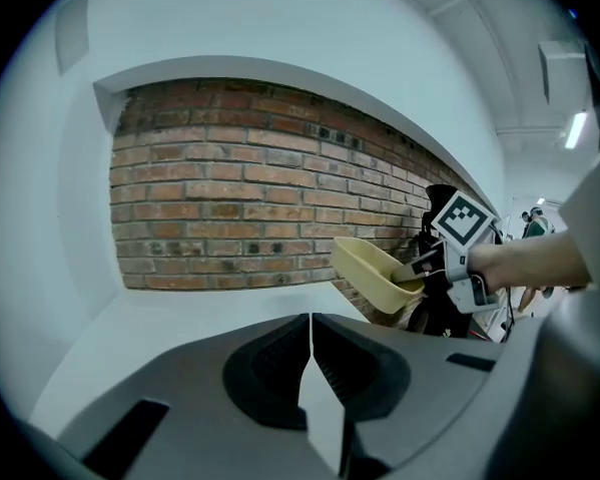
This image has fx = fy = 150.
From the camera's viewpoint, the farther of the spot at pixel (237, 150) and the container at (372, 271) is the spot at pixel (237, 150).
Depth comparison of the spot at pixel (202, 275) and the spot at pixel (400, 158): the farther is the spot at pixel (400, 158).
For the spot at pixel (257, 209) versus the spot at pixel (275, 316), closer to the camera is the spot at pixel (275, 316).
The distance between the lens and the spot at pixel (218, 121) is 359 millimetres.
